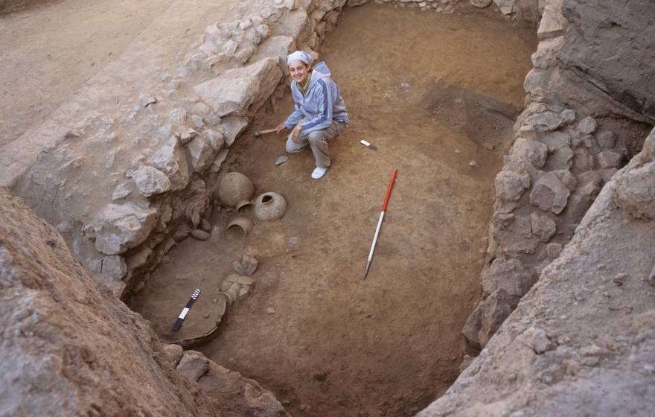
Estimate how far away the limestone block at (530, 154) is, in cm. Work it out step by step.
Opposite edges: (514, 142), (546, 160)
True size ≈ 29.2 cm
Apparent size = sqrt((546 - 514)^2 + (160 - 142)^2) = 37 px
Focal length ≈ 530 px
Depth = focal length * true size / apparent size = 530 * 29.2 / 37 = 418.3 cm
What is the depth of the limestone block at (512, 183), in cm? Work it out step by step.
Opposite edges: (494, 184), (530, 184)
True size ≈ 27.8 cm
Apparent size = 530 - 494 = 36 px
Depth = focal length * true size / apparent size = 530 * 27.8 / 36 = 409.3 cm
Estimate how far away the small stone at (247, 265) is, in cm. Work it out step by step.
Opposite edges: (232, 265), (258, 265)
True size ≈ 23.4 cm
Apparent size = 258 - 232 = 26 px
Depth = focal length * true size / apparent size = 530 * 23.4 / 26 = 477.0 cm
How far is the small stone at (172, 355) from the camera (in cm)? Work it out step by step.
Opposite edges: (175, 344), (175, 366)
True size ≈ 16.1 cm
Apparent size = 366 - 344 = 22 px
Depth = focal length * true size / apparent size = 530 * 16.1 / 22 = 387.9 cm
